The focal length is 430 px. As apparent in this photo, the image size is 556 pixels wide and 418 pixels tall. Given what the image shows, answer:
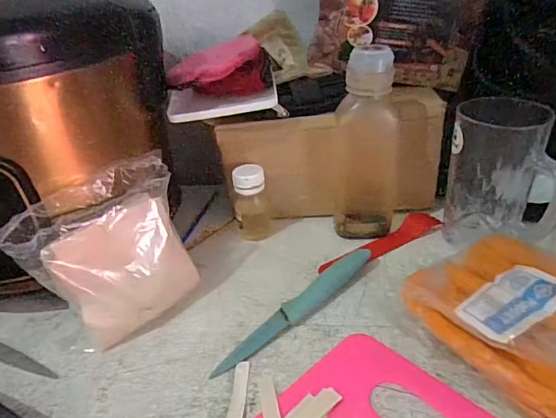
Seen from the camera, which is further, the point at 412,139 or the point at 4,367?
the point at 412,139

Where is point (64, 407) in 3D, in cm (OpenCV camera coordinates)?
(-15.3, 14.3, 31.1)

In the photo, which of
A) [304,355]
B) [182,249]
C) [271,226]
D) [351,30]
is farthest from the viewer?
[271,226]

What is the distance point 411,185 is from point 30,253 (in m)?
0.35

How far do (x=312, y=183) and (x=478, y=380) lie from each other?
244mm

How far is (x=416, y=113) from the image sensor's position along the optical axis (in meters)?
0.43

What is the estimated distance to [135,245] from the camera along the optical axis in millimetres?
342

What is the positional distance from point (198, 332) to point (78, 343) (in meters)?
0.10

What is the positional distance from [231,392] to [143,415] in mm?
62

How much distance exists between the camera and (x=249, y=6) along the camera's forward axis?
1.679 feet

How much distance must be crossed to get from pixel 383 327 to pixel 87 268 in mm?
239

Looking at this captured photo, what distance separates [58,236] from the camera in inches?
12.41

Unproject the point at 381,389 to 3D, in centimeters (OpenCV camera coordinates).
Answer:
(7.3, 12.7, 30.5)

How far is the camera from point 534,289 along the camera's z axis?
11.82 inches

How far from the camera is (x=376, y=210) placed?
1.508 feet

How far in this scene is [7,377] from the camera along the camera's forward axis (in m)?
0.33

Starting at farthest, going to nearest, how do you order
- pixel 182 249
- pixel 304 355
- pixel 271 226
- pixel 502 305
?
pixel 271 226 > pixel 182 249 > pixel 304 355 > pixel 502 305

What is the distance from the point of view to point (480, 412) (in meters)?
0.29

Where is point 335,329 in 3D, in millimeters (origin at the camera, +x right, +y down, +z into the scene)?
(47, 99, 355)

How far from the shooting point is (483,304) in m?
0.30

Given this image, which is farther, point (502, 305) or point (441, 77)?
point (441, 77)

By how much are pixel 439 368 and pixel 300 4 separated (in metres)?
0.42
